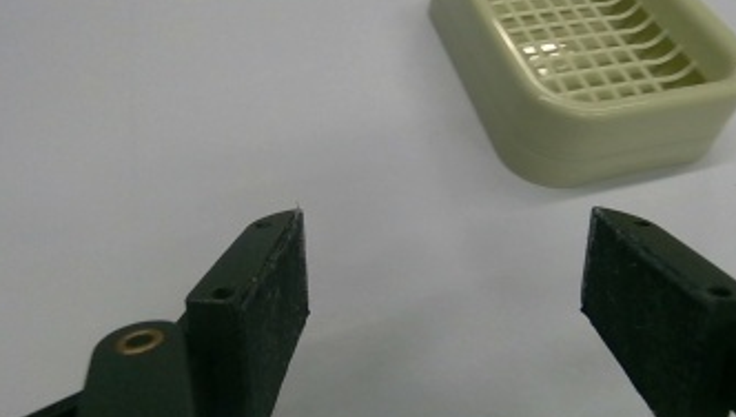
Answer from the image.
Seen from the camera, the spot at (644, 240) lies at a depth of 3.2 inches.
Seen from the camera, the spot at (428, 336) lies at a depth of 5.3 inches.
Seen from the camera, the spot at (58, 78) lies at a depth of 7.8 inches.
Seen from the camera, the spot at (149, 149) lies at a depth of 7.0 inches.
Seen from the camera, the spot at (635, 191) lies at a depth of 6.4 inches.
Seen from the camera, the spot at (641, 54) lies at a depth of 7.1 inches.
